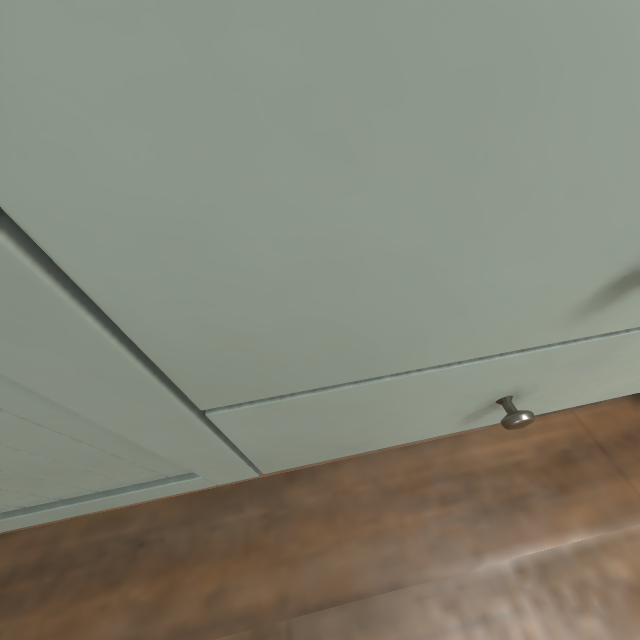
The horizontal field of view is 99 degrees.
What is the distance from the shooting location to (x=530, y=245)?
11.5 cm

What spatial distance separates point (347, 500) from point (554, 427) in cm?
35.7

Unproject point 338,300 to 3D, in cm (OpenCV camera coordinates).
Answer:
(0.8, -0.9, 11.9)

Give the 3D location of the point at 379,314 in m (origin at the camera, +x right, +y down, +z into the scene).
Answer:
(0.029, -0.003, 0.132)

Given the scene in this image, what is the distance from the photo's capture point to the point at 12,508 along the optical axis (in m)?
0.272

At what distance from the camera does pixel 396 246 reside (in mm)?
102

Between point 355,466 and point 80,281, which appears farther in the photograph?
point 355,466

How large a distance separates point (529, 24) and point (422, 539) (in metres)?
0.471

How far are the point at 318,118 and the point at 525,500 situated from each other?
0.523 metres

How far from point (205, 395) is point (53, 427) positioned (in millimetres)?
100

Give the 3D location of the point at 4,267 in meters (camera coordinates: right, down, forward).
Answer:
(-0.093, -0.015, 0.079)

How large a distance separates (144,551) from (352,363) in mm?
424

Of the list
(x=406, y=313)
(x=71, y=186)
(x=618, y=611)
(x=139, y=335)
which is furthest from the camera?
(x=618, y=611)

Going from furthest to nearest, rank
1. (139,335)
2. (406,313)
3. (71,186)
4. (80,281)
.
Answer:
(406,313) → (139,335) → (80,281) → (71,186)

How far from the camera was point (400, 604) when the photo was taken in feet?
1.048

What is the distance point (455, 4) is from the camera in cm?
5.6

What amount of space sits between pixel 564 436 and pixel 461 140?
1.810 feet

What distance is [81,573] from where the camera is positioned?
0.346 meters

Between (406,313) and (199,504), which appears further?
(199,504)

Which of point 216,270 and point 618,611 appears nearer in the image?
point 216,270

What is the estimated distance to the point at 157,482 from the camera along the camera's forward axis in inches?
11.43

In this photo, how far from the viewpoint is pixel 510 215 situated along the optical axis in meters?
0.101

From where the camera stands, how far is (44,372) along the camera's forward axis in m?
0.117
